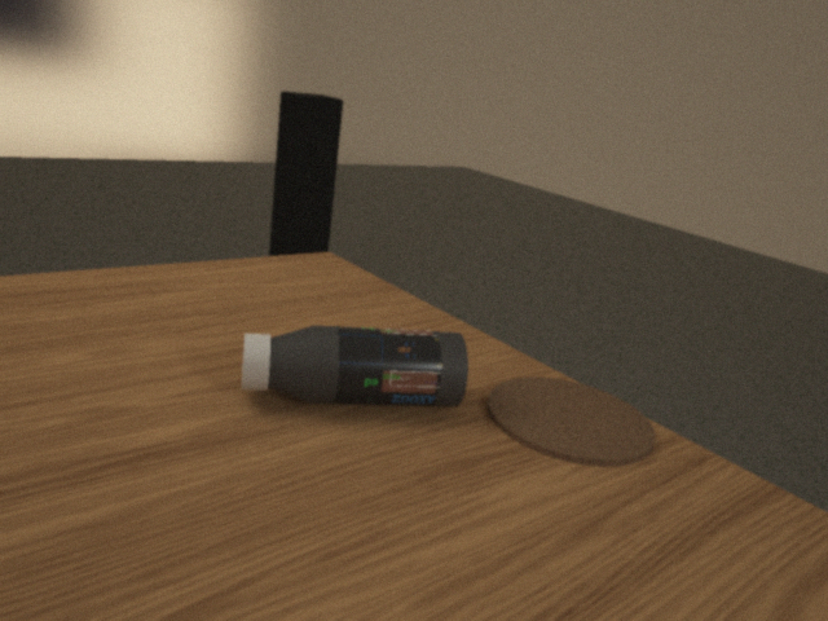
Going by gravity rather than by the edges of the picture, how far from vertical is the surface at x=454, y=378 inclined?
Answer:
12 degrees
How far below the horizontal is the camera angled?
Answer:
20 degrees
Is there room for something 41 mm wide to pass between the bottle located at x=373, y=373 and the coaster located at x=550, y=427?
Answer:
no
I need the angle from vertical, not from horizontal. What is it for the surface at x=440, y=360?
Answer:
38 degrees
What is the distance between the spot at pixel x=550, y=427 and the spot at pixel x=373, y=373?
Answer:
103 mm
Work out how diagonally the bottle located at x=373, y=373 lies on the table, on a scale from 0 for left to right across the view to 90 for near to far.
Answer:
12 degrees
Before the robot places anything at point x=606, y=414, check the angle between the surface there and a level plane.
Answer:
0 degrees
